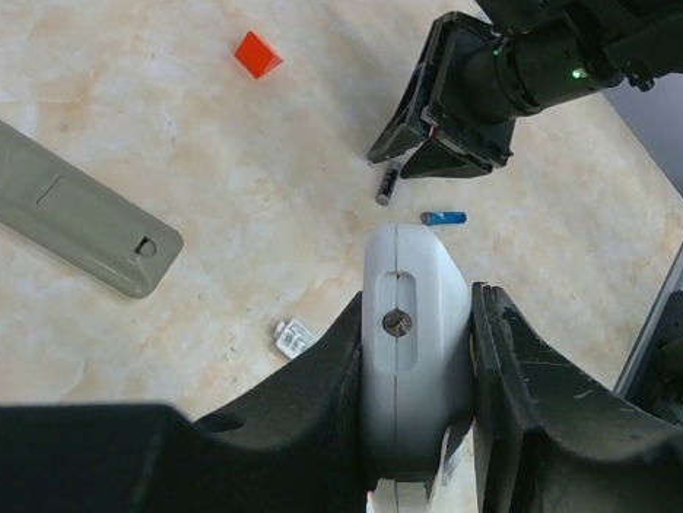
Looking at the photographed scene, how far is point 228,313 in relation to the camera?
42.4cm

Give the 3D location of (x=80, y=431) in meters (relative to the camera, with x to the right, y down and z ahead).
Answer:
(-0.013, 0.009, 0.036)

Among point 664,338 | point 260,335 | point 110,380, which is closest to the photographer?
point 110,380

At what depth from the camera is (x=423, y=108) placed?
0.435 meters

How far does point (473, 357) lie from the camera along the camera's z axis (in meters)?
0.120

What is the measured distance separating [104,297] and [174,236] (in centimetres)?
5.3

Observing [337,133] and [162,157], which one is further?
[337,133]

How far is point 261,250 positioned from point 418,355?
0.347 meters

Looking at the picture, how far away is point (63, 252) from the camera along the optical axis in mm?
377

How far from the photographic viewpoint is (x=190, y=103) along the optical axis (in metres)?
0.464

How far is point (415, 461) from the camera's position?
0.351ft

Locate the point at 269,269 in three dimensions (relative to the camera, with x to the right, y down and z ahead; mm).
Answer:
(-48, 8, 448)

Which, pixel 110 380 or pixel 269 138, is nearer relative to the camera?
pixel 110 380

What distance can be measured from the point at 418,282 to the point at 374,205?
39.7cm

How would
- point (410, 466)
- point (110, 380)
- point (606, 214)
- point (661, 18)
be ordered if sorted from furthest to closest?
point (606, 214) > point (110, 380) > point (661, 18) > point (410, 466)

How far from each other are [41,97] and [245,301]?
0.588 feet

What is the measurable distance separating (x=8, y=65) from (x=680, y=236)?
69.1 centimetres

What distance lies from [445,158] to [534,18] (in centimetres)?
15.1

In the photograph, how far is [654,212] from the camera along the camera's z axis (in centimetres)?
70.5

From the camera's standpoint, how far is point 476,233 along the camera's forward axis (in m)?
0.553

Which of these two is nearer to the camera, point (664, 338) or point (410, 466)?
point (410, 466)

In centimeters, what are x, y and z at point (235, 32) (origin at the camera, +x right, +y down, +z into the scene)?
(-8.2, -17.7, 50.4)

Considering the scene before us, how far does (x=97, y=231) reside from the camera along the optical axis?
0.380 metres
